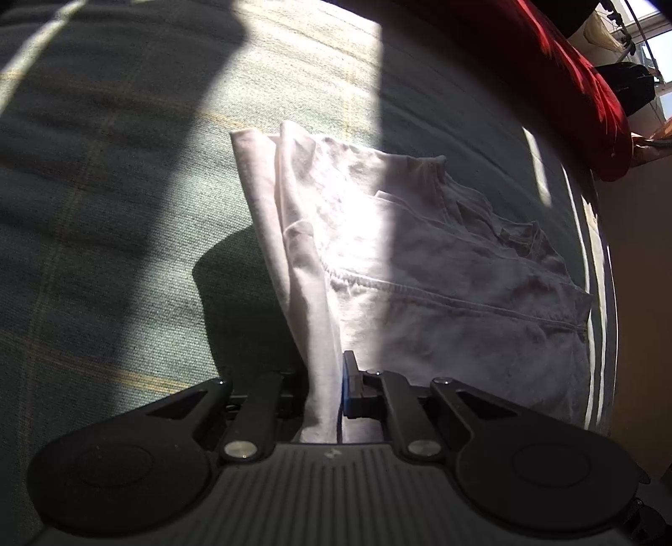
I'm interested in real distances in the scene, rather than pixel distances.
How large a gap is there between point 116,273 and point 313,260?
0.094m

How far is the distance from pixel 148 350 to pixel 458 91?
404mm

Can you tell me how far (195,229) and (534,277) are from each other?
31.6cm

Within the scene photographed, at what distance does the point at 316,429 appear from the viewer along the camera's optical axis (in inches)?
4.34

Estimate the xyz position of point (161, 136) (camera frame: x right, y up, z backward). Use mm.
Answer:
(-96, 83, -144)

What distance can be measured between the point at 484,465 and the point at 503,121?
0.459 m

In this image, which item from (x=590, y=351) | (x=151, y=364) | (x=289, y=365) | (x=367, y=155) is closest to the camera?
(x=151, y=364)

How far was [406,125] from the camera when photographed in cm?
24.5

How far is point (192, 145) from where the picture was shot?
0.153m

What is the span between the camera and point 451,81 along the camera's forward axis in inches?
12.20

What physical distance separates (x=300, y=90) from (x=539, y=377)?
1.096 feet

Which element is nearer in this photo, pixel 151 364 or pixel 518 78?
pixel 151 364

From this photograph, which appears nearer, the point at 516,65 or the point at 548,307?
the point at 548,307

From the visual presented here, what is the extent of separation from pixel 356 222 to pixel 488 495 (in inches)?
6.51

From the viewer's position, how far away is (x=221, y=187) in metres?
0.159

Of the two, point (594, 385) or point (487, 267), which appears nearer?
point (487, 267)

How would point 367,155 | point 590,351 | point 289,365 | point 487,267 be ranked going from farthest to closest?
point 590,351, point 487,267, point 367,155, point 289,365

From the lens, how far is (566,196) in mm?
437

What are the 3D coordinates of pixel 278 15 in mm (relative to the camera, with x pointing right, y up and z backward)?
(-49, 242, -204)

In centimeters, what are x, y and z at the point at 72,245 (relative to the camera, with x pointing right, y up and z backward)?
(-12.6, 1.8, -11.3)

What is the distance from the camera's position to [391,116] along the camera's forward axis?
0.783 ft

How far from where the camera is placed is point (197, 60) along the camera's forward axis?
161mm

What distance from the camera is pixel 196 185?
5.99 inches
